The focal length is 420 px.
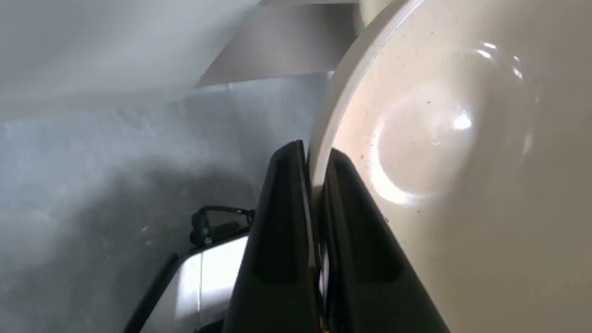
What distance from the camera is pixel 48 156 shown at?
2.169ft

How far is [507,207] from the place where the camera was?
0.169 m

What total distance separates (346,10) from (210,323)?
602 mm

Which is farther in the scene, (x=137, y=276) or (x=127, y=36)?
(x=137, y=276)

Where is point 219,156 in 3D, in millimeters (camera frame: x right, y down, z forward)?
(-148, -19, 794)

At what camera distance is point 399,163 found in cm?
16.1

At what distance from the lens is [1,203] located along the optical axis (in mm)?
627

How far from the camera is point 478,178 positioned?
170mm

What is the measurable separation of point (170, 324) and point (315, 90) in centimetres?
55.8

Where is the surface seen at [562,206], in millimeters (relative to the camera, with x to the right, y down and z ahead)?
(104, 16, 164)

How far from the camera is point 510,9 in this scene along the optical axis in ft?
0.457

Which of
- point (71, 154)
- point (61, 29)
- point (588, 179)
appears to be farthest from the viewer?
point (71, 154)

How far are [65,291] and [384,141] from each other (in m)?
0.693

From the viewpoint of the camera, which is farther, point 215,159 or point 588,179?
point 215,159

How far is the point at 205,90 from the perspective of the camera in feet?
2.569

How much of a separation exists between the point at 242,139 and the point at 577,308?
27.69 inches

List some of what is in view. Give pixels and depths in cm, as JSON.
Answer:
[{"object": "large bowl", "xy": [511, 173], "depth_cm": 16.9}]

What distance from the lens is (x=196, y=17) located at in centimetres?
36.0
